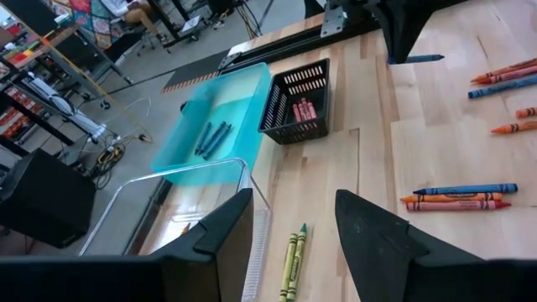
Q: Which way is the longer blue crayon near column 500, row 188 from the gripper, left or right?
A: Right.
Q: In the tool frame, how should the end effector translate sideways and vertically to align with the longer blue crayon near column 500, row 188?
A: Right 220 mm / down 70 mm.
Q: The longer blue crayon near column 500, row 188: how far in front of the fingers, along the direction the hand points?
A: 146 mm.
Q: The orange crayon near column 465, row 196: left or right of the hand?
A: Right.
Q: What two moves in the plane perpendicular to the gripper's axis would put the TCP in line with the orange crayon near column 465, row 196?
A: Right 191 mm / down 82 mm.
